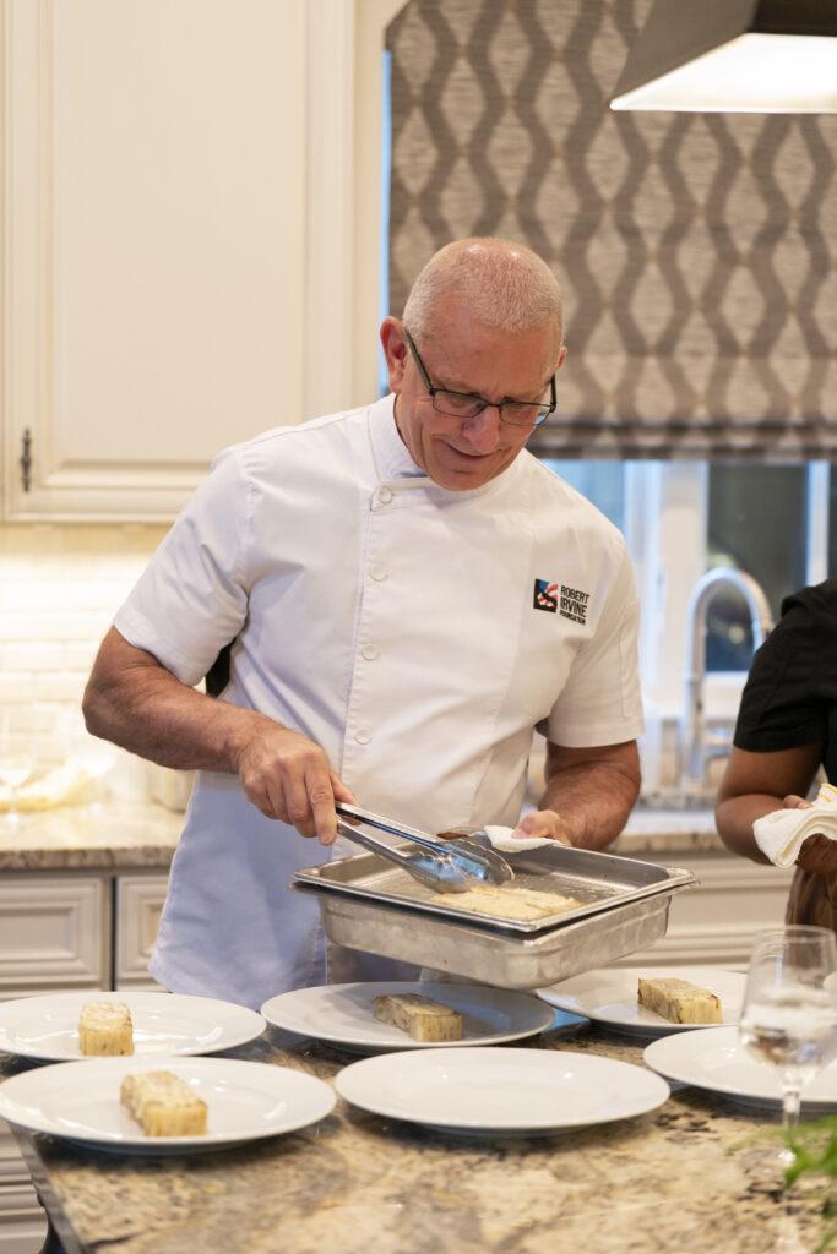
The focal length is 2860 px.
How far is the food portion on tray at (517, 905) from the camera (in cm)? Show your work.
Edges: (438, 894), (573, 910)
Physical span ≈ 13.0 cm
Apparent span = √((573 − 438)² + (910 − 894)²) = 136 px
Depth = focal length × physical span ÷ apparent span = 2860 × 13.0 ÷ 136 = 273.4 cm
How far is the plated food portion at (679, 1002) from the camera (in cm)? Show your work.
Edges: (637, 994), (722, 1009)
Physical span ≈ 8.6 cm
Apparent span = √((722 − 637)² + (1009 − 994)²) = 86 px
Depth = focal length × physical span ÷ apparent span = 2860 × 8.6 ÷ 86 = 286.0 cm
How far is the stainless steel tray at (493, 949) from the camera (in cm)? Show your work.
Edges: (324, 930), (666, 930)
Physical span ≈ 32.2 cm
Apparent span = 666 − 324 = 342 px
Depth = focal length × physical span ÷ apparent span = 2860 × 32.2 ÷ 342 = 269.3 cm
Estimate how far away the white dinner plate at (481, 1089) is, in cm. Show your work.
Edges: (334, 1089), (670, 1089)
Physical span ≈ 30.5 cm
Apparent span = 670 − 334 = 336 px
Depth = focal length × physical span ÷ apparent span = 2860 × 30.5 ÷ 336 = 259.6 cm
